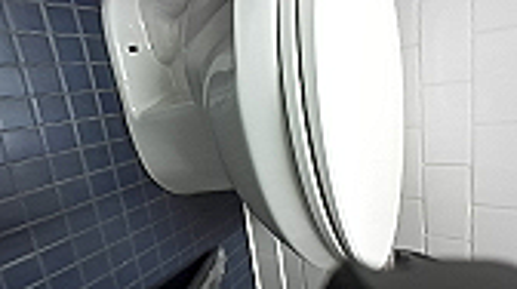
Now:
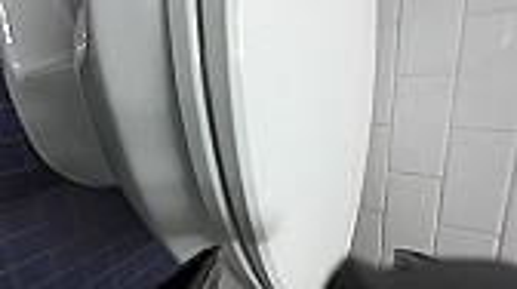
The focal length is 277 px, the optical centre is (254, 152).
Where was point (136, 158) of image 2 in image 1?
[263, 164]
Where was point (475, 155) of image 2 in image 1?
[497, 146]
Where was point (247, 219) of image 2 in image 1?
[332, 194]
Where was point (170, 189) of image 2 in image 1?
[283, 180]
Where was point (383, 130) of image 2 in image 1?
[415, 132]
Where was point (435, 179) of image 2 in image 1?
[464, 169]
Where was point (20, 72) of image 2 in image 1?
[136, 113]
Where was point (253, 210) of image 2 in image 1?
[335, 188]
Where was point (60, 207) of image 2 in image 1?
[161, 211]
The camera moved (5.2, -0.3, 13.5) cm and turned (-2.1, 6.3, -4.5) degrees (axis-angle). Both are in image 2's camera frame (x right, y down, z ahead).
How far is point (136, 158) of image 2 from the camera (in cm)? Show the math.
In image 1: (263, 164)
Lens distortion: small
Corrected for the turn = (263, 164) rotated by (2.1, -6.3, 4.5) degrees = (232, 153)
Parallax in x = 232 - 136 = 96 px
Pixels from centre = 232 - 254 = -22 px
Depth = (focal length * move right - pixels from centre * move ahead) / parallax = (277 * 5.2 - (-22) * 13.5) / 96 = (1440.4 - (-297)) / 96 = 1737.4 / 96 = 18.1 cm
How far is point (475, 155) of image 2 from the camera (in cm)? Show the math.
In image 1: (497, 146)
Lens distortion: small
Corrected for the turn = (497, 146) rotated by (2.1, -6.3, 4.5) degrees = (448, 153)
Parallax in x = 448 - 475 = -27 px
Pixels from centre = 448 - 254 = 194 px
Depth = (focal length * move right - pixels from centre * move ahead) / parallax = (277 * 5.2 - 194 * 13.5) / (-27) = (1440.4 - 2619) / (-27) = -1178.6 / (-27) = 43.7 cm
